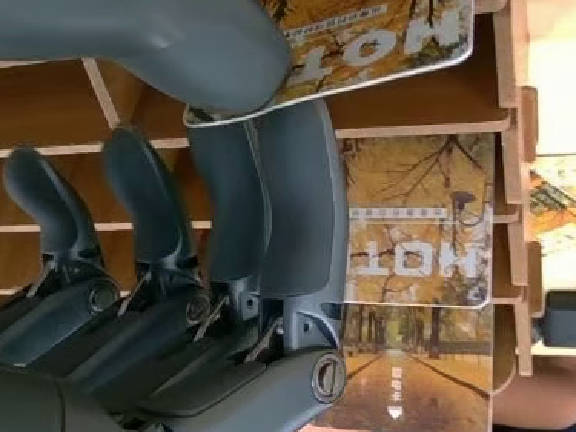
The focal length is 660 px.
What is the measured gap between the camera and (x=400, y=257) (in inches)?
6.18

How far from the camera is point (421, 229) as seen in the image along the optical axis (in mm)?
156

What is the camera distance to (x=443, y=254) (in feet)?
0.504

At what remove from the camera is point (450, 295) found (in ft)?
0.496

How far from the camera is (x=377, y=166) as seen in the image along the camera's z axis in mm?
163
